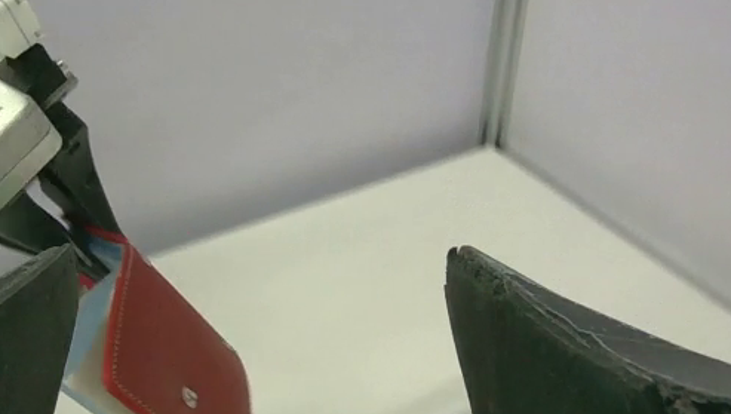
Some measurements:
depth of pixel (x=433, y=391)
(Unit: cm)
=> 61.8 centimetres.
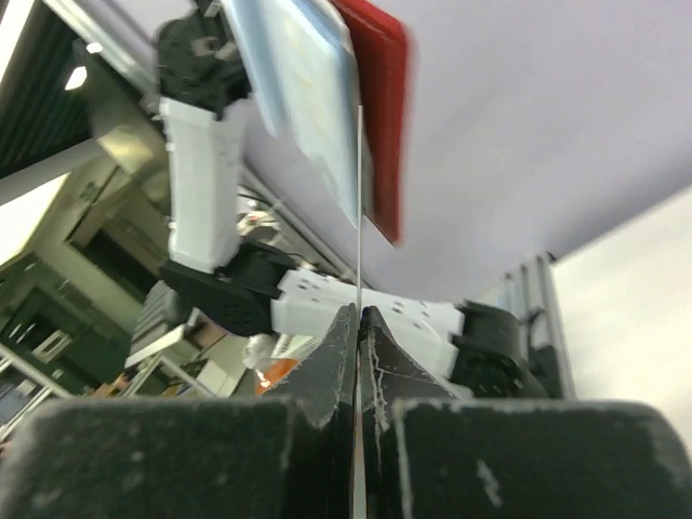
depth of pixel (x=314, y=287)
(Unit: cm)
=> 49.6 centimetres.
